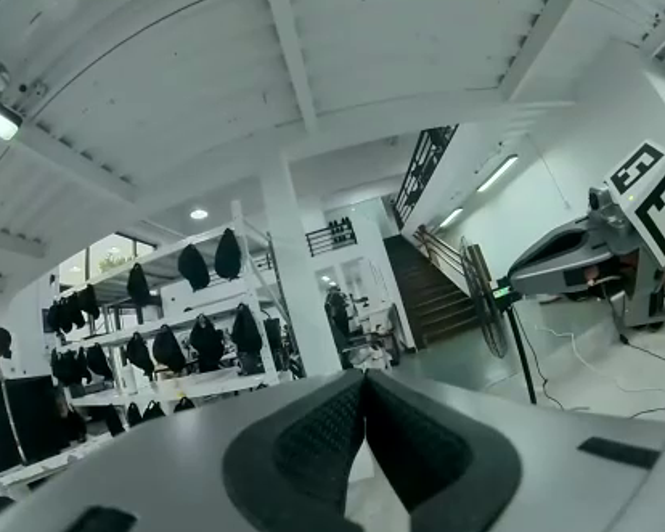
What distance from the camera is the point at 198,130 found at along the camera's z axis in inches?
69.67

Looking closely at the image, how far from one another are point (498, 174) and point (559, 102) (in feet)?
5.091

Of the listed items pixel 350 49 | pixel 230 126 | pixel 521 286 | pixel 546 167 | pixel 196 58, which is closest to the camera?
pixel 521 286

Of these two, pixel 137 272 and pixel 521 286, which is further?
pixel 137 272

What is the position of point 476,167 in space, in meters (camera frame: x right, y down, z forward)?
(2.526, -1.725, 3.627)

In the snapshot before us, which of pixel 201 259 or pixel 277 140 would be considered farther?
pixel 277 140

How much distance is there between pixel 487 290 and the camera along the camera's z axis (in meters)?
1.317

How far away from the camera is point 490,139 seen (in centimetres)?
277.4

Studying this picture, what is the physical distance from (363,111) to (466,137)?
192.3 cm

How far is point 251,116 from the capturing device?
179.5 cm

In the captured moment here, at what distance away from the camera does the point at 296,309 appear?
5.889 ft

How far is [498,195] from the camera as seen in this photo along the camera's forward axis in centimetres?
392.3

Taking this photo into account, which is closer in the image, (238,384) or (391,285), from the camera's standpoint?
(238,384)

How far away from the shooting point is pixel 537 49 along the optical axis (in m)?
1.136

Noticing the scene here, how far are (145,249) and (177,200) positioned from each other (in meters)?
5.924

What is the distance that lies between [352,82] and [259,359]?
2.110m

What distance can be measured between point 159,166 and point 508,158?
14.536 feet

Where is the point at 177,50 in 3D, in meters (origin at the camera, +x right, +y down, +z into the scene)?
(-1.005, -1.294, 1.054)

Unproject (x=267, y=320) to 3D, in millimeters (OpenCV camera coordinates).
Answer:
(-371, 312, 1364)

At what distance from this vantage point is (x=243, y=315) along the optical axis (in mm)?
1247

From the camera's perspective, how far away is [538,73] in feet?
5.006

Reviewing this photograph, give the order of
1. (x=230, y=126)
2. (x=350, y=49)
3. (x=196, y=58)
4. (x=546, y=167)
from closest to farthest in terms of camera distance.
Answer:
(x=196, y=58) < (x=350, y=49) < (x=230, y=126) < (x=546, y=167)

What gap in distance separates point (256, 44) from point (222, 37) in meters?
0.220
